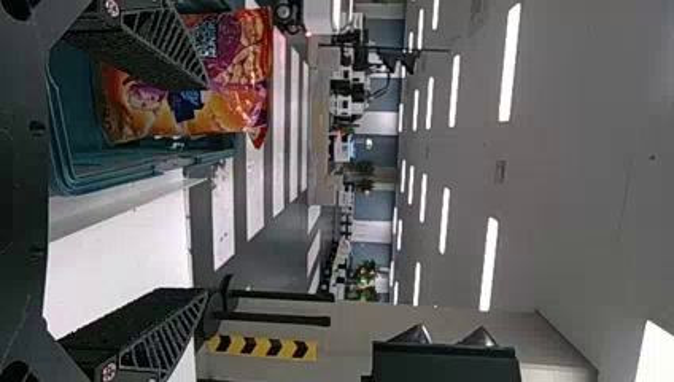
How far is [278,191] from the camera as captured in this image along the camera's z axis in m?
4.472

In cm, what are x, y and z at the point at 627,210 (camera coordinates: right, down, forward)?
(180.1, 13.4, 212.1)

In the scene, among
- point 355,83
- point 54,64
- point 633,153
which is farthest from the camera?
point 355,83

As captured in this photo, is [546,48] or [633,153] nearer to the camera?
[633,153]

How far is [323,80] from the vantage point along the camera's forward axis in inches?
290.00

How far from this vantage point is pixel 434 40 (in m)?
8.152

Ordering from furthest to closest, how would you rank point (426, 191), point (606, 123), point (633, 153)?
1. point (426, 191)
2. point (606, 123)
3. point (633, 153)

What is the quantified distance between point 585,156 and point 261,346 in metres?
2.749

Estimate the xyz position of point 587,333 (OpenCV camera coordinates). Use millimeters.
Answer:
(1774, 1022, 2421)

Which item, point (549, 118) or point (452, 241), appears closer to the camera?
point (549, 118)

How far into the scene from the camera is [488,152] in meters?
4.466

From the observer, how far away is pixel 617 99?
224.7 centimetres

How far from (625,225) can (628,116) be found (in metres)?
0.678

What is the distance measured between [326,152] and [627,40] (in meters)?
5.877

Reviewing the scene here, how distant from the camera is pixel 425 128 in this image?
8938mm

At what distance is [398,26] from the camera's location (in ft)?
41.018

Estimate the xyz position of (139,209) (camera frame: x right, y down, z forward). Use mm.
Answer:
(-302, 30, 522)

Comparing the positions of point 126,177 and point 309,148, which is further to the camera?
point 309,148

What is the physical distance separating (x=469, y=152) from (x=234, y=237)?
3.831 metres

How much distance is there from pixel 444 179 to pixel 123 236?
22.033 feet

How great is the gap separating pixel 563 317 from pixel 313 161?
16.644 ft

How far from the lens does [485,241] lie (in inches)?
174.56

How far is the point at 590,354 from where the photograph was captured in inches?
93.47
